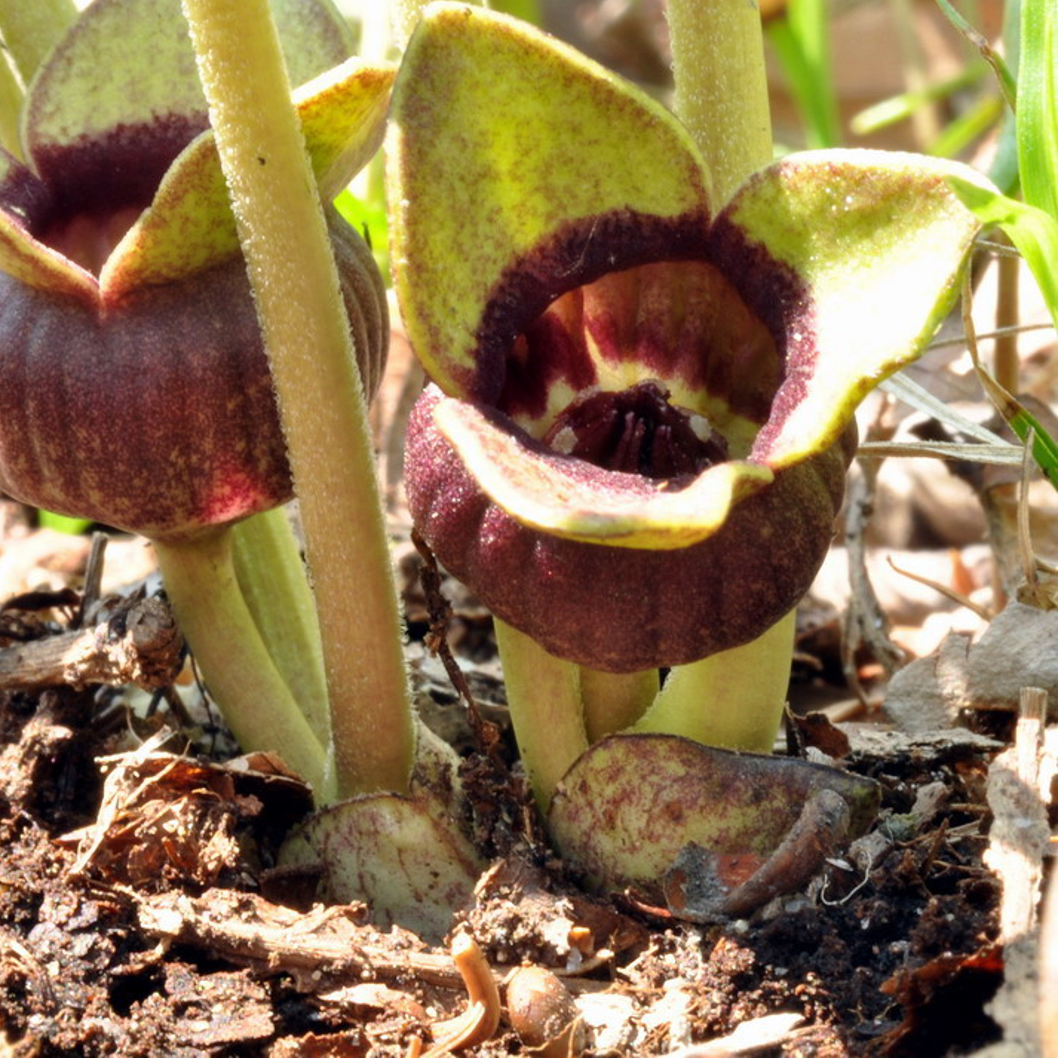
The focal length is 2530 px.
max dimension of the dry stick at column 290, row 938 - 1 cm
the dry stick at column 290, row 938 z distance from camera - 9 cm
